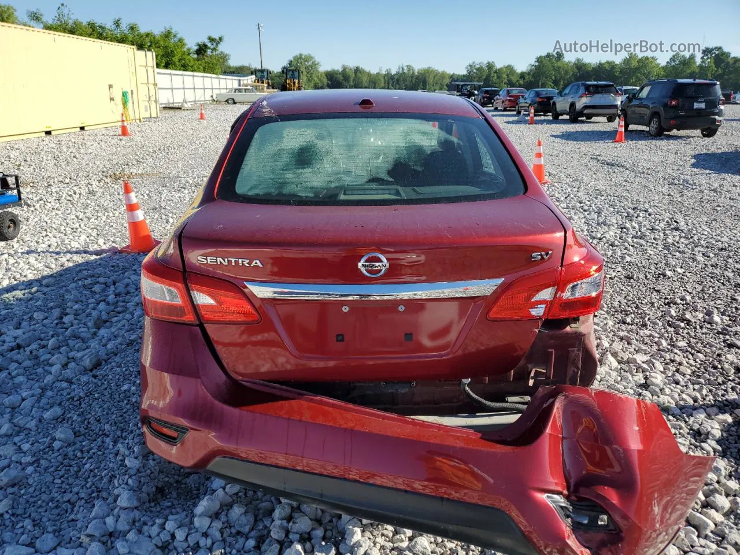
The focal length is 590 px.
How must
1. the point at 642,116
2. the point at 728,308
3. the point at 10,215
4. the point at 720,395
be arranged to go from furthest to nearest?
the point at 642,116, the point at 10,215, the point at 728,308, the point at 720,395

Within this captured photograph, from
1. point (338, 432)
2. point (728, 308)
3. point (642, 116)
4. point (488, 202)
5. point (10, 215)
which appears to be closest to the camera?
point (338, 432)

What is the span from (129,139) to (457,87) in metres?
39.2

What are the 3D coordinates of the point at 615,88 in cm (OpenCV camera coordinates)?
(975, -750, 2355)

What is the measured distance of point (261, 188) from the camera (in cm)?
254

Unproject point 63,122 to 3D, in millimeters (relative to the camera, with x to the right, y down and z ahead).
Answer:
(-9609, -4845, 18562)

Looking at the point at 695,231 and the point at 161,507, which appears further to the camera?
the point at 695,231

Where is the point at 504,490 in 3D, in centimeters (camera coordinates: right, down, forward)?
(41, 65, 180)

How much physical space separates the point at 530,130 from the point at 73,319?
19.5 meters

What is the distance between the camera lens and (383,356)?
2.06 m

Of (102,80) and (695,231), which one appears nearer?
(695,231)

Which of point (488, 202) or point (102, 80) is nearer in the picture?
point (488, 202)

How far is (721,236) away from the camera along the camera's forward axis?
23.0ft

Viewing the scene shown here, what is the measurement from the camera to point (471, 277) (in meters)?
1.98

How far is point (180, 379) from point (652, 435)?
164 cm

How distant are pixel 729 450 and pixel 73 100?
20787 millimetres

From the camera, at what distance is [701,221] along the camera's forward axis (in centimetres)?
776

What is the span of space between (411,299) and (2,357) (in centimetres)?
333

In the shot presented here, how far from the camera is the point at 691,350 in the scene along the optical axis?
4070 mm

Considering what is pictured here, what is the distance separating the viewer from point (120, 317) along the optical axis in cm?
466

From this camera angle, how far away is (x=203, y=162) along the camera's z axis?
1334 cm

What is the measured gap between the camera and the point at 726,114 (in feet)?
103

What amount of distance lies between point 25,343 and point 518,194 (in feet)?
11.7
